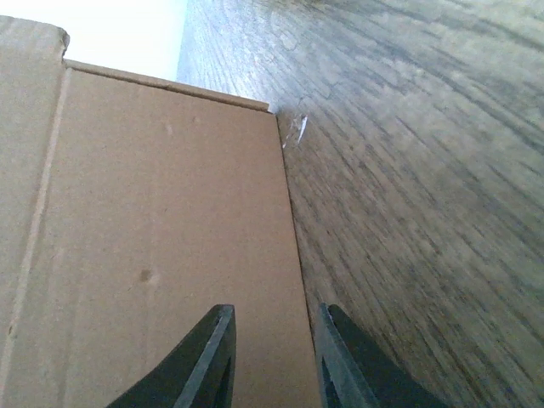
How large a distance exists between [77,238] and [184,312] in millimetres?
40

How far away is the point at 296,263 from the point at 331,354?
5.4 centimetres

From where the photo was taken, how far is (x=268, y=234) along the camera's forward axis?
0.131 metres

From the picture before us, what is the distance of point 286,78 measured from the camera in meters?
0.159

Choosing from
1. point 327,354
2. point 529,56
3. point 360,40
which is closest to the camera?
point 529,56

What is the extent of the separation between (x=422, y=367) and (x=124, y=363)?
7.7 centimetres

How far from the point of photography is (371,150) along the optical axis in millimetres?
98

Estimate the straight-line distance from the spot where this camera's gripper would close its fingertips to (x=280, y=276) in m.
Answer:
0.031

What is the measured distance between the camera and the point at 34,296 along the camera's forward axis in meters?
0.090

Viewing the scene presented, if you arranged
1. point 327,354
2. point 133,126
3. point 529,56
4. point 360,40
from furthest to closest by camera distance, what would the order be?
1. point 133,126
2. point 360,40
3. point 327,354
4. point 529,56

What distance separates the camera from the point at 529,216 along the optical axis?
0.058 m

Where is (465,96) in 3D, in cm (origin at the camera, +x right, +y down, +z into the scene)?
(4.2, -2.3, 7.1)

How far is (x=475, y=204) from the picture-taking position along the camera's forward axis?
6.8 centimetres

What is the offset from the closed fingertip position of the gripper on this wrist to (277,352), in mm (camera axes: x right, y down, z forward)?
(1, 16, 16)

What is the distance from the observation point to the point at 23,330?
0.281 ft

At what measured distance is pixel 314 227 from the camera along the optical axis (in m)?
0.124

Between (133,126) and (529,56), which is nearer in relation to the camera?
(529,56)

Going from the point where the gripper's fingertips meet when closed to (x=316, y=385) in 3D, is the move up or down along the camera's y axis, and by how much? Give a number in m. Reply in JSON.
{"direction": "down", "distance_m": 0.026}

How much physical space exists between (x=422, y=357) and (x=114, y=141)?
0.387ft

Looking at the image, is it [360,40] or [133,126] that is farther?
[133,126]

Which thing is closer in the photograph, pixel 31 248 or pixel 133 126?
pixel 31 248

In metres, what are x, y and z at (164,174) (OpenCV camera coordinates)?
(-0.039, -0.011, 0.123)

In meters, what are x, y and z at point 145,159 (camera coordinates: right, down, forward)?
(-0.046, -0.017, 0.123)

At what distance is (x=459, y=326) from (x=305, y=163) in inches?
3.25

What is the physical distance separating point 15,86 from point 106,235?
0.063 metres

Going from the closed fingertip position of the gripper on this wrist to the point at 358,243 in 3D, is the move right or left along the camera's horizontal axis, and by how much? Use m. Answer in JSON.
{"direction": "right", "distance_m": 0.025}

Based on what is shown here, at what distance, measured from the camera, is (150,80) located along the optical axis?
14.1 centimetres
